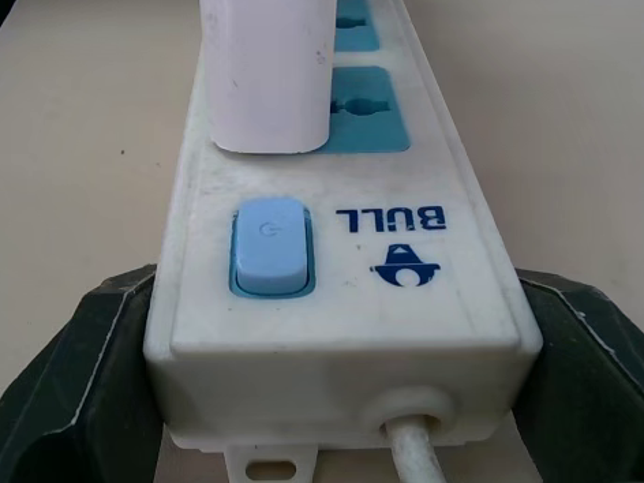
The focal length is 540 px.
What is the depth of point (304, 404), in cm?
7.9
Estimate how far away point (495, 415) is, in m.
0.082
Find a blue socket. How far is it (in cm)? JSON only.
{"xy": [367, 127], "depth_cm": 10.5}
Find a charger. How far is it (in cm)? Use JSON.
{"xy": [270, 27], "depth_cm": 8.5}
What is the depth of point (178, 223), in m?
0.089
